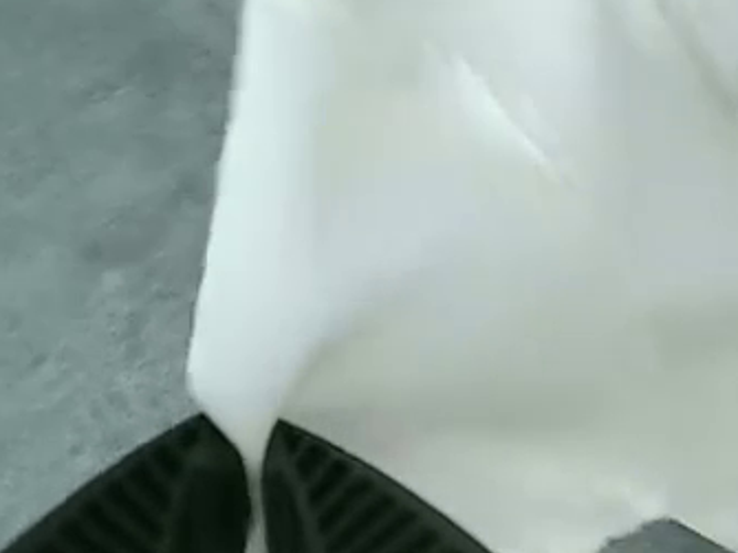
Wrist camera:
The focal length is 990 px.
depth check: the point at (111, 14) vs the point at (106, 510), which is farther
the point at (111, 14)
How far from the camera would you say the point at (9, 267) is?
27.4 cm
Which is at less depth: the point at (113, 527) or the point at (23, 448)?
the point at (113, 527)
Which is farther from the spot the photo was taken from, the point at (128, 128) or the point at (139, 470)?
the point at (128, 128)
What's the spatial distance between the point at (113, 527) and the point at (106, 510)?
0.3 cm
